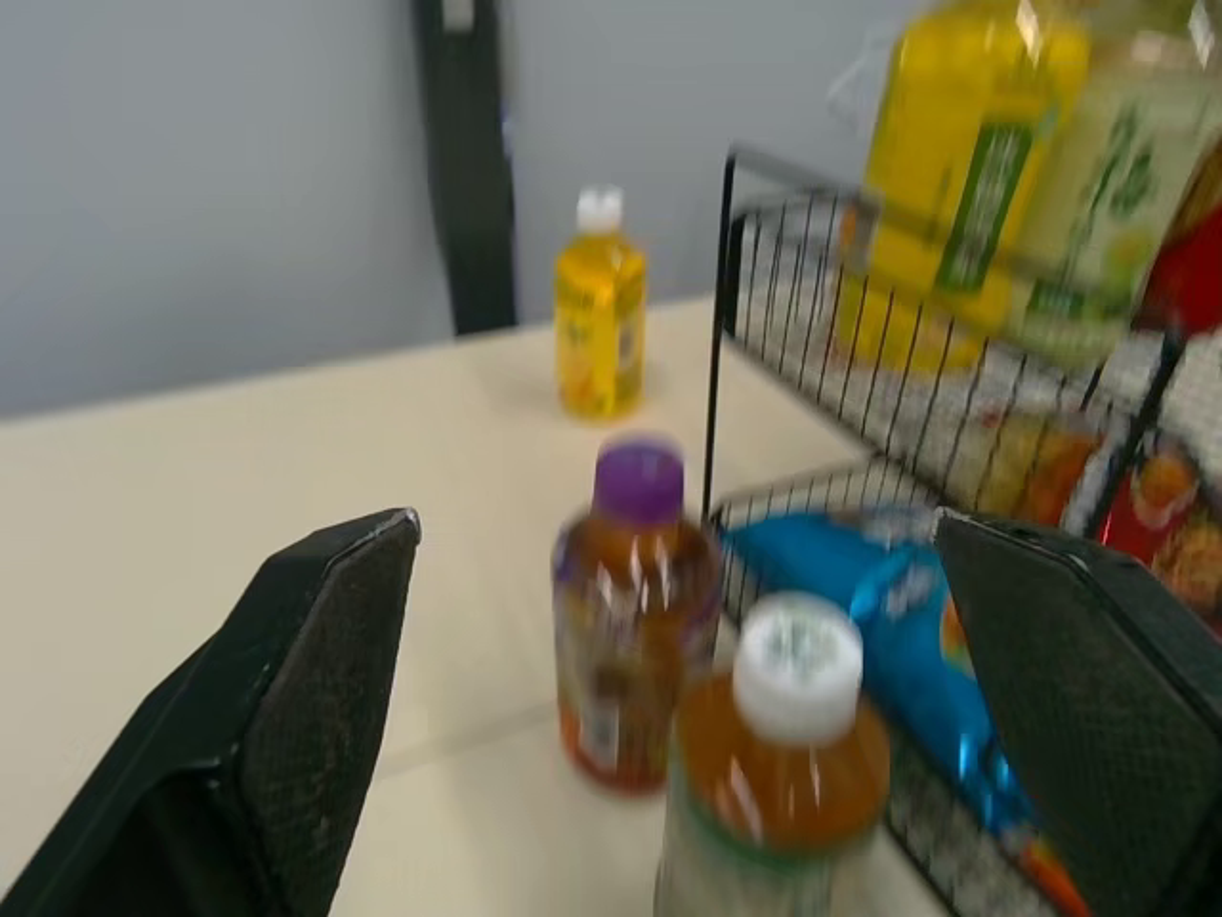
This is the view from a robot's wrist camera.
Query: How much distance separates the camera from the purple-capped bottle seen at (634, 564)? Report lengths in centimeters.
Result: 24.9cm.
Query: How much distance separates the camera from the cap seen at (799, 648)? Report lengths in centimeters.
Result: 18.1cm.
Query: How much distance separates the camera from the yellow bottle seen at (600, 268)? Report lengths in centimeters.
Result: 48.2cm.
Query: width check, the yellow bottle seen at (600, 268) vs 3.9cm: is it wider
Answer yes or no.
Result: Yes.
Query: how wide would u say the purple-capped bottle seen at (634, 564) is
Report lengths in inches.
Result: 2.2in.
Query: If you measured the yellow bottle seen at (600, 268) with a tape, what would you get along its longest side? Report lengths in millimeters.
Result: 154mm.
